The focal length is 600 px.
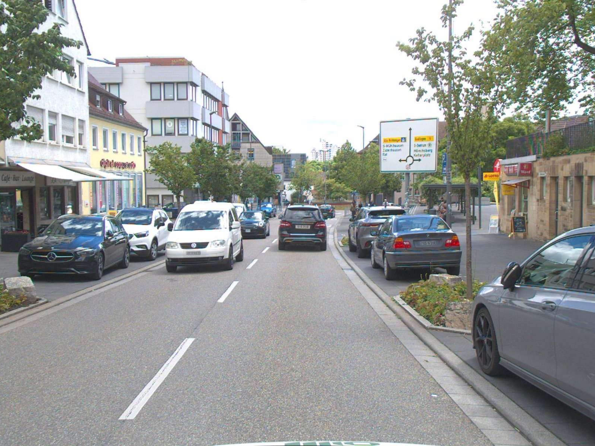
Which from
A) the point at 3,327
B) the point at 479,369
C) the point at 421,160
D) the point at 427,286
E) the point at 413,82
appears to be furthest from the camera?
the point at 421,160

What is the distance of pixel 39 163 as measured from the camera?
24.2 metres

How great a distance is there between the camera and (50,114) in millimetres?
25316

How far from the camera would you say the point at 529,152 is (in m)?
27.0

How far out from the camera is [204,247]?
15971 millimetres

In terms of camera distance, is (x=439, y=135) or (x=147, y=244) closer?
(x=147, y=244)

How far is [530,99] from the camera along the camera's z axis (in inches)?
987

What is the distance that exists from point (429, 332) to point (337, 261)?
1092 cm

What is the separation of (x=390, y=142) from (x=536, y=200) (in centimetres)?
672

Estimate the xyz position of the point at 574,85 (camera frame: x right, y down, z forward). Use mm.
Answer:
(12717, -6032, 27466)

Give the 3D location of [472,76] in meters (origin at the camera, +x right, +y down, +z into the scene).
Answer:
(2.56, -2.05, 8.76)

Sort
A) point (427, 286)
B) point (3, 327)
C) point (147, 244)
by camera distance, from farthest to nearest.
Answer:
point (147, 244) > point (427, 286) > point (3, 327)

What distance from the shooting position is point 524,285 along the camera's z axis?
16.9 ft

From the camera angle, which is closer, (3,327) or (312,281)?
(3,327)

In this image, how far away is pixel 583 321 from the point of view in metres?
4.11

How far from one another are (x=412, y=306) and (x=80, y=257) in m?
8.04

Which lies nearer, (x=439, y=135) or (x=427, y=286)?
(x=427, y=286)

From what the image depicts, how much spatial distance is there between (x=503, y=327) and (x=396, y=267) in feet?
26.2

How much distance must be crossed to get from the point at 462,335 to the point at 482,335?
157 cm

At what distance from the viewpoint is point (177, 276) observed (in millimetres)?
14811

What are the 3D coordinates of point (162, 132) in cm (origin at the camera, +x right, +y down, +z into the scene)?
(-1462, -930, 6510)

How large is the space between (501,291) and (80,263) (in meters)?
10.6

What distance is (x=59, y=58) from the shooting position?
10480mm
